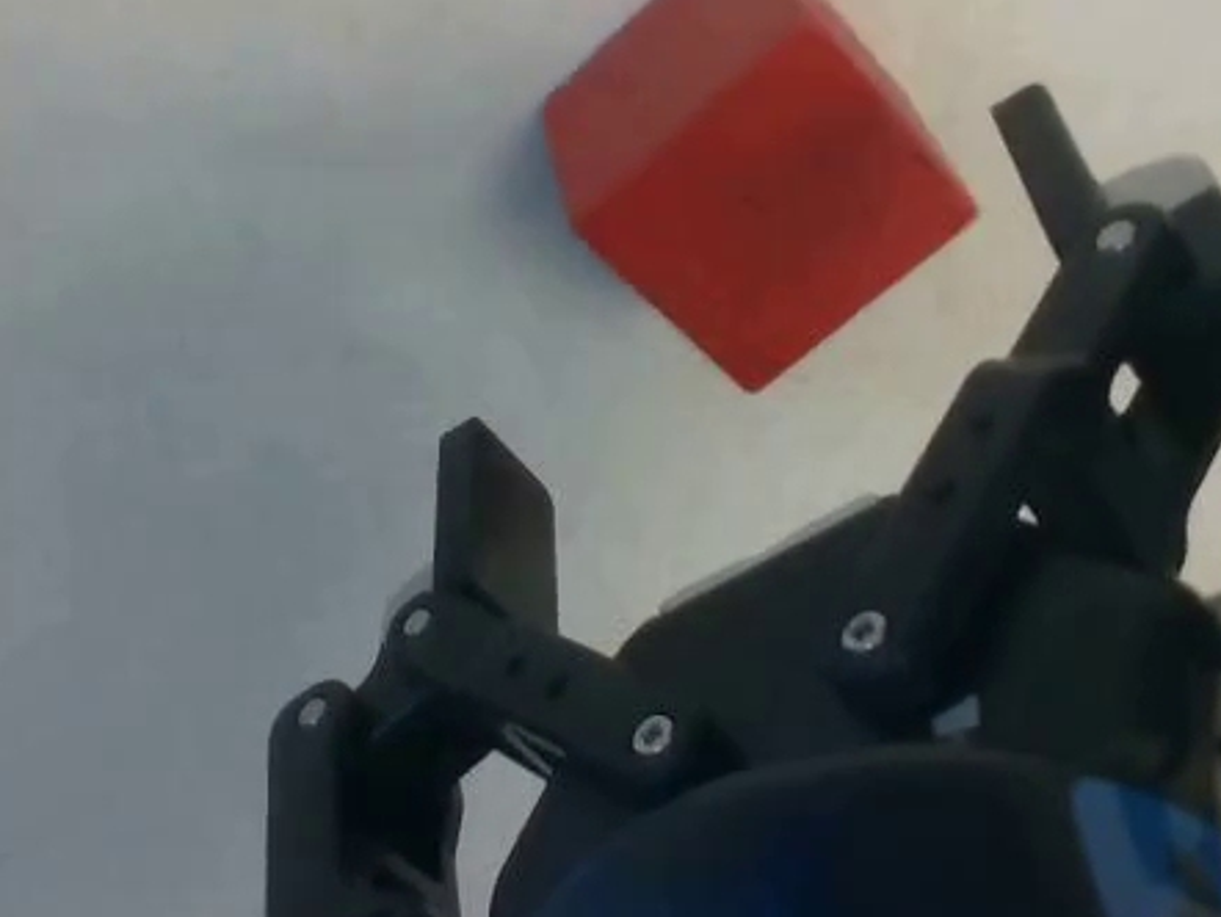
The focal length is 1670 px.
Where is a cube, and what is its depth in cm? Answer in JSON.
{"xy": [750, 172], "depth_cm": 27.2}
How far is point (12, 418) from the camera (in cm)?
33.7
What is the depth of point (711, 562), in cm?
37.7
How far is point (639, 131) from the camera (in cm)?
27.7
